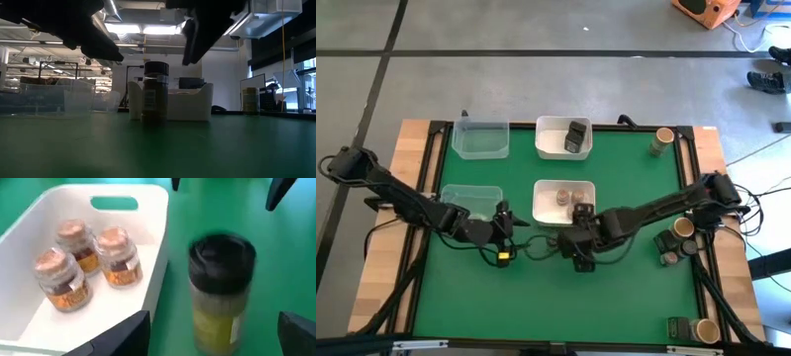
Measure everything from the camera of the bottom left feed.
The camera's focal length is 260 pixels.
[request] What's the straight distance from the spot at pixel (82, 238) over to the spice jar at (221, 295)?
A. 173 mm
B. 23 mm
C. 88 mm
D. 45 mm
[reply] A. 173 mm
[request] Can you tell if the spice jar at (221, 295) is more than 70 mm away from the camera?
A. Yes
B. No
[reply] A. Yes
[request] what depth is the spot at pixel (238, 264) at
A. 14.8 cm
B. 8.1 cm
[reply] A. 14.8 cm
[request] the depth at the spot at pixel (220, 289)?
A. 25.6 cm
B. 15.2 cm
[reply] B. 15.2 cm
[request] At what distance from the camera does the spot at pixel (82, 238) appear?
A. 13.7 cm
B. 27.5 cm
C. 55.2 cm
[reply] B. 27.5 cm
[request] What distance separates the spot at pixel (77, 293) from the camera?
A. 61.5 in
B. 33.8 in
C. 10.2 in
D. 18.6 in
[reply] C. 10.2 in
